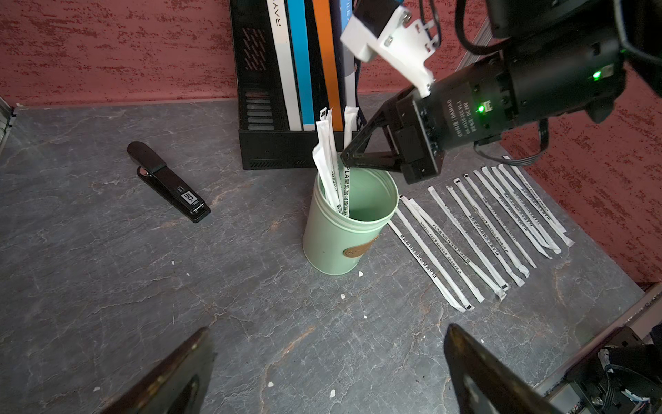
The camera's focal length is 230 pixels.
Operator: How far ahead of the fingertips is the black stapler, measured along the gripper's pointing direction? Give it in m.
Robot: 0.282
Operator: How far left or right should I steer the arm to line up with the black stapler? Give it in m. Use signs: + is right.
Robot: -0.270
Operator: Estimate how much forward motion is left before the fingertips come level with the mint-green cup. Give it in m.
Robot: 0.178
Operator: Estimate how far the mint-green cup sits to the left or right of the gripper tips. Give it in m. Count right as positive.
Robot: 0.013
